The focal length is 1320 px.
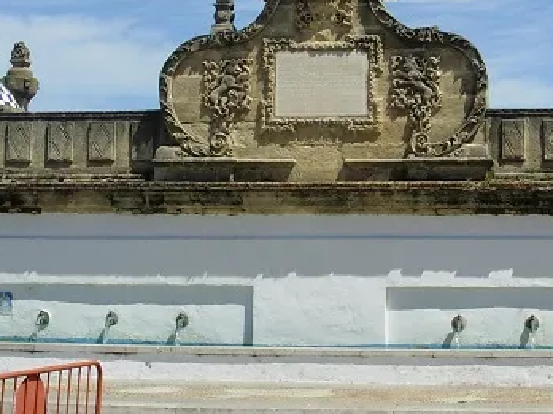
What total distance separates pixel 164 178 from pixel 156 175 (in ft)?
0.42

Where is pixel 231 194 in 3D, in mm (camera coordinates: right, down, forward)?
(-647, -184, 18943)

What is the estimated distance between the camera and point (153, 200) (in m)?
19.3

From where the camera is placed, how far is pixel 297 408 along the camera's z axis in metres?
14.5

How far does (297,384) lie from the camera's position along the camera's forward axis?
1767 cm

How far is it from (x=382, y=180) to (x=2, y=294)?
5978mm

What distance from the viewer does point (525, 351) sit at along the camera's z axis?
1734 centimetres

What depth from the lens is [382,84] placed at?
18.9m

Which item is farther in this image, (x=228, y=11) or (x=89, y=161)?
(x=228, y=11)

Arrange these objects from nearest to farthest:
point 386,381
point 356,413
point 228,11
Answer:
1. point 356,413
2. point 386,381
3. point 228,11

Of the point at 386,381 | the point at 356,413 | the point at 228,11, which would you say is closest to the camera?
the point at 356,413

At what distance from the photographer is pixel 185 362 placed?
1798 centimetres

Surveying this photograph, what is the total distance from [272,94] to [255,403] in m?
5.57

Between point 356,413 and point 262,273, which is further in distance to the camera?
point 262,273

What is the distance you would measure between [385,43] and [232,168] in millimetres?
2865

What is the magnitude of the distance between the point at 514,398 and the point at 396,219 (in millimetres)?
3775

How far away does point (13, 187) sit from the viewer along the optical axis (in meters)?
19.7

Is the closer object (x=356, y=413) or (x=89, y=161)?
(x=356, y=413)

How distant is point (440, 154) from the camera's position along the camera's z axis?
18.7 meters

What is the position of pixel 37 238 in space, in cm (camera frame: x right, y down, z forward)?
(-355, 47, 1980)

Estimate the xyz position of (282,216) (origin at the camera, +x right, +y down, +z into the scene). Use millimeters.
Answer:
(82, 136, 18974)

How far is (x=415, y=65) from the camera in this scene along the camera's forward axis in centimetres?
1882

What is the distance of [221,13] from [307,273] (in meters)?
11.5
